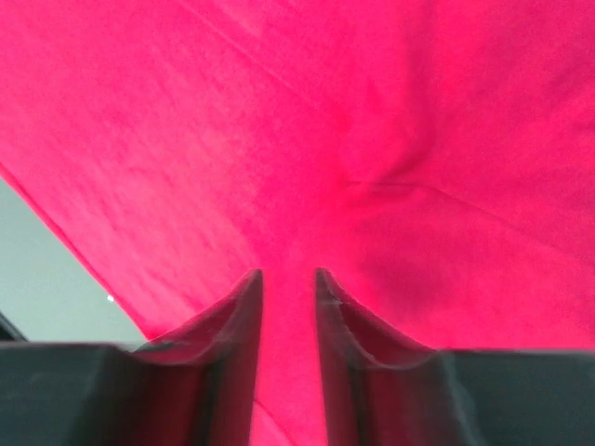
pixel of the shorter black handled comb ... no shorter black handled comb in this image
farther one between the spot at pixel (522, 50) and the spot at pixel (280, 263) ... the spot at pixel (280, 263)
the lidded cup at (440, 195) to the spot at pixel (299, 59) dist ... lidded cup not visible
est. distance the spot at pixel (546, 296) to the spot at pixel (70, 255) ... 0.31 m
